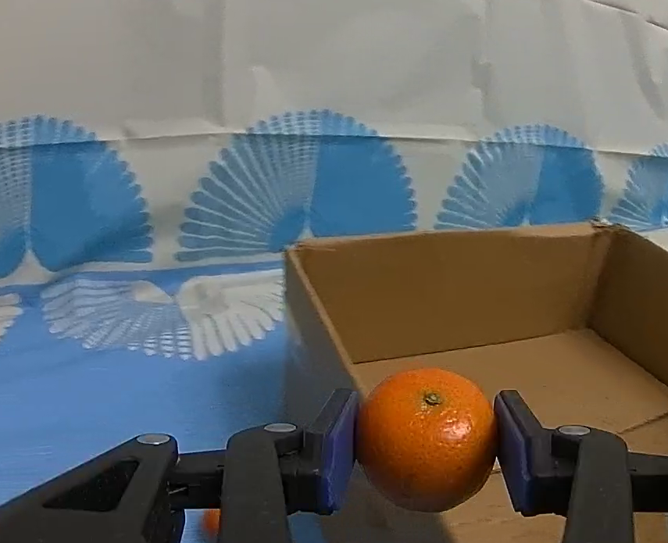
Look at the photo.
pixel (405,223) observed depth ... 68.3 centimeters.
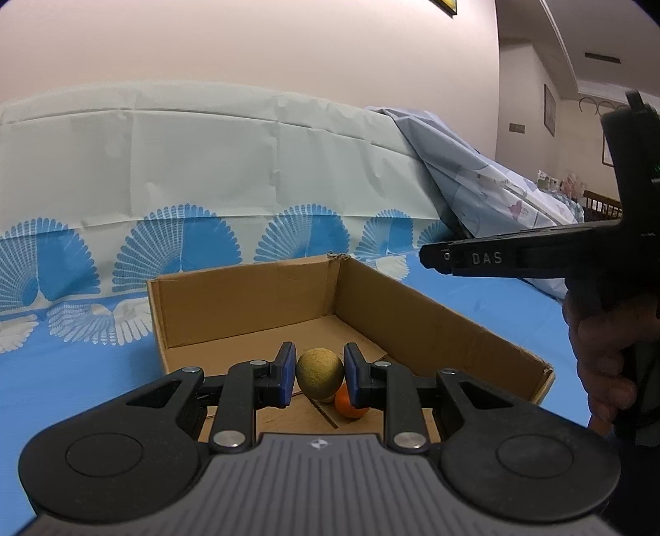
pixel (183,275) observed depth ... 34.5 centimeters.
